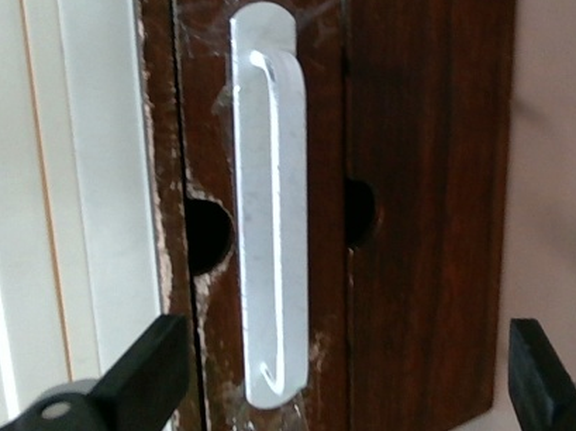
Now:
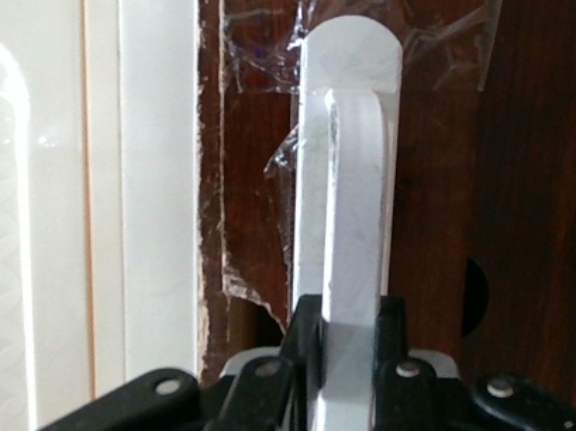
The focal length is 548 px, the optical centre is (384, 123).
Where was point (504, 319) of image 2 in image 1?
[393, 224]
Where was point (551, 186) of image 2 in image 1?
[417, 122]
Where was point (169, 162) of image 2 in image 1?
[119, 140]
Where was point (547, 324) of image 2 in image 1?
[421, 223]
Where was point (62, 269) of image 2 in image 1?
[25, 248]
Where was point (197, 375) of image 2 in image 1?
[161, 314]
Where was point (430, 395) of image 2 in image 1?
on the gripper
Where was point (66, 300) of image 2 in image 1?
[32, 275]
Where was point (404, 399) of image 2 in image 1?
on the gripper
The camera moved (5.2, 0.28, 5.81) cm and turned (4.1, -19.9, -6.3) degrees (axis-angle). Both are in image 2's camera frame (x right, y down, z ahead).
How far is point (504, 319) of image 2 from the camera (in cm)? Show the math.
In image 1: (393, 224)
Lens distortion: small
With the camera's turn undone = (393, 224) rotated by (-4.1, 19.9, 6.3) degrees = (579, 285)
Disparity in x = 579 - 504 = 75 px
Pixels from centre = 579 - 384 = 195 px
Depth = (focal length * move right - pixels from centre * move ahead) / disparity = (548 * 5.2 - 195 * 5.81) / 75 = (2849.6 - 1132.95) / 75 = 1716.65 / 75 = 22.9 cm
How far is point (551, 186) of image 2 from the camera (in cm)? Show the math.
In image 1: (417, 122)
Lens distortion: small
With the camera's turn undone = (417, 122) rotated by (-4.1, 19.9, 6.3) degrees = (618, 178)
Disparity in x = 618 - 551 = 67 px
Pixels from centre = 618 - 384 = 234 px
Depth = (focal length * move right - pixels from centre * move ahead) / disparity = (548 * 5.2 - 234 * 5.81) / 67 = (2849.6 - 1359.54) / 67 = 1490.06 / 67 = 22.2 cm
